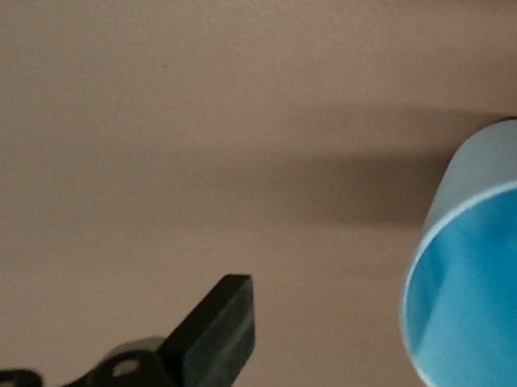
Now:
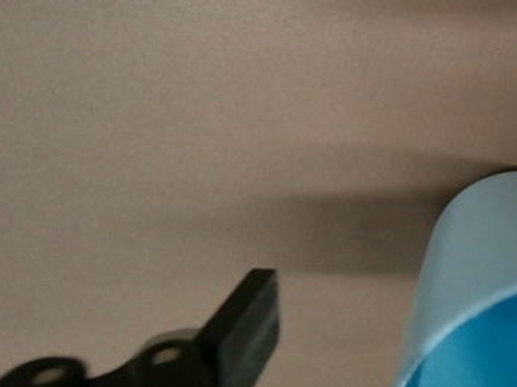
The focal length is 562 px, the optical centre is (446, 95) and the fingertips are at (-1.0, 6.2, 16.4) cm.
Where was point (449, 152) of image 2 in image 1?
[458, 106]
